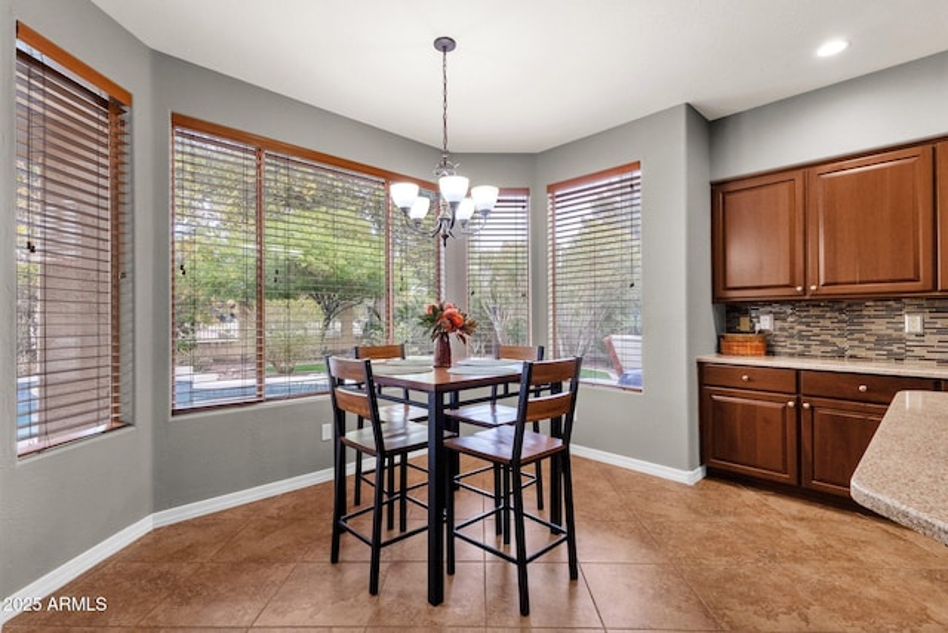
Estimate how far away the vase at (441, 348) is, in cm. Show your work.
Opposite edges: (442, 332), (442, 368)
Physical size ≈ 19.5 cm
Size in pixels = 368 - 332 = 36 px
Focal length ≈ 480 px
Distance from the camera = focal length × physical size / size in pixels = 480 × 19.5 / 36 = 260.0 cm
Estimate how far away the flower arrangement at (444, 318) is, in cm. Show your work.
Opposite edges: (419, 324), (475, 320)
Physical size ≈ 30.2 cm
Size in pixels = √((475 - 419)² + (324 - 320)²) = 56 px
Distance from the camera = focal length × physical size / size in pixels = 480 × 30.2 / 56 = 258.9 cm
